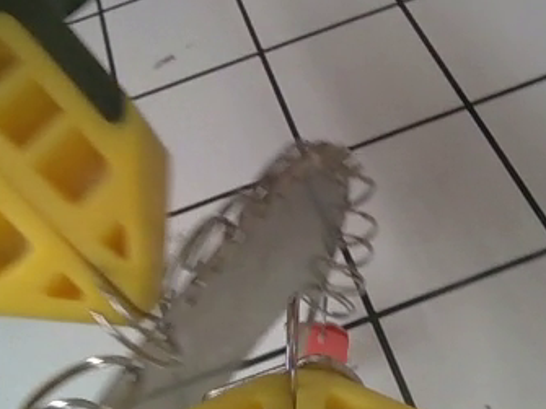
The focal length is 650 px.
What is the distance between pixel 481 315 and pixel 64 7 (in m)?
0.235

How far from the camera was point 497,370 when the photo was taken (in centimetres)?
29.4

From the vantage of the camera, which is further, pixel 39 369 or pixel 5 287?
pixel 39 369

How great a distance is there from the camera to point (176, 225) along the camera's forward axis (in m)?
0.368

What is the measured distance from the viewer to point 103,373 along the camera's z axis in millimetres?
329

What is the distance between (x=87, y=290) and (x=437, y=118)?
29.6 cm

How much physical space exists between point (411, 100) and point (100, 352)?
0.741ft

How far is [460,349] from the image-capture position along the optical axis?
0.989 ft

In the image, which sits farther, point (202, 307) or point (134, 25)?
point (134, 25)

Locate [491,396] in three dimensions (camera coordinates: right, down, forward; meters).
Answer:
(0.097, 0.085, 0.288)

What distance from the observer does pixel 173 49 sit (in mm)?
445

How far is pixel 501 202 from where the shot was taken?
337 millimetres

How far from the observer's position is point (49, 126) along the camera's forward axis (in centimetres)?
11.0

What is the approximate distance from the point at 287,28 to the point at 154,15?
105 mm

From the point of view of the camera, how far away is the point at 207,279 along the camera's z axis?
0.121 metres

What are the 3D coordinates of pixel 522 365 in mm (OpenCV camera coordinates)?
(113, 73, 293)

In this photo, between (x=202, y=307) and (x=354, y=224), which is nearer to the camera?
(x=202, y=307)
